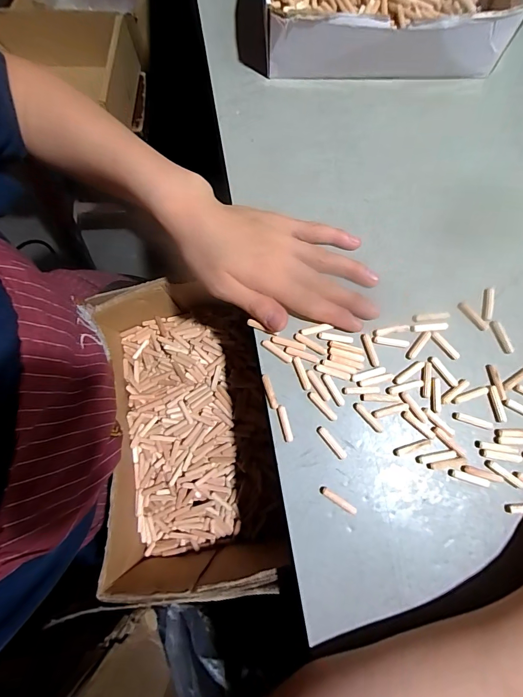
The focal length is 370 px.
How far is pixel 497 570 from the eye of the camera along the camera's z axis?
0.924 ft

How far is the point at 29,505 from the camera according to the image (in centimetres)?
22.6

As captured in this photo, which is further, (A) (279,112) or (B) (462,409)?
(A) (279,112)

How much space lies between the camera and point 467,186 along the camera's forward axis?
35.6 cm

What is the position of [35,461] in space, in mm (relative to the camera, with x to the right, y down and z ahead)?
(-146, 73, 237)

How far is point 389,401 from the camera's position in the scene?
0.31 meters

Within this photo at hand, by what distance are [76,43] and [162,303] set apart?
0.63m

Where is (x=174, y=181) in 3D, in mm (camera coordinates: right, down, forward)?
(-76, -146, 315)

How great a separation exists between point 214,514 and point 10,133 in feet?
1.39

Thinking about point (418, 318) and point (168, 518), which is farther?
point (168, 518)

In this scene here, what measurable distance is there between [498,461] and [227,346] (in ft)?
0.92

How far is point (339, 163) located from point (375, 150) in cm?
3.9

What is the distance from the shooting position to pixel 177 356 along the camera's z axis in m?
0.43

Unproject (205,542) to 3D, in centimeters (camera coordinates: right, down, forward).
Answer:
(-6.3, 21.9, 41.8)

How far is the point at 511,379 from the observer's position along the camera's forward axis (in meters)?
0.31

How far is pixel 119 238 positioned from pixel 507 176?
3.948 ft

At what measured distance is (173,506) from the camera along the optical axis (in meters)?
0.42

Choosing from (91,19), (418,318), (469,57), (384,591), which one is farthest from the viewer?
(91,19)

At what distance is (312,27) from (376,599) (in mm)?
488

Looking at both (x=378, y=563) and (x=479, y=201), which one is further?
(x=479, y=201)

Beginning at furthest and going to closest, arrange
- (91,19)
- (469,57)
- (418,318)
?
(91,19) → (469,57) → (418,318)

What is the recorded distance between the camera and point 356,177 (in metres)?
0.36

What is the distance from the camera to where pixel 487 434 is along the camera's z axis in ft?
0.99
